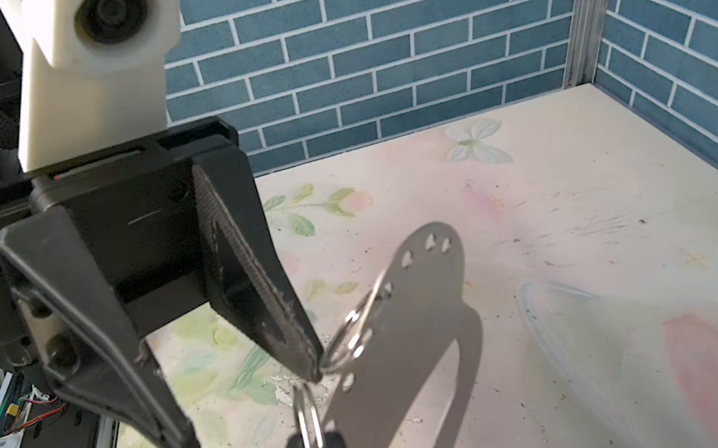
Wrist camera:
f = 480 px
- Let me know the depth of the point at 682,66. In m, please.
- ~0.648 m
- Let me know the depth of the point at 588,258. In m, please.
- ~0.538 m
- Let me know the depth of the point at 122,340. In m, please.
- ~0.118 m
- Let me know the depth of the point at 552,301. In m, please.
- ~0.505 m
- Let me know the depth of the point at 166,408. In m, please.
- ~0.116 m
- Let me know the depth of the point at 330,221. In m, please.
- ~0.620 m
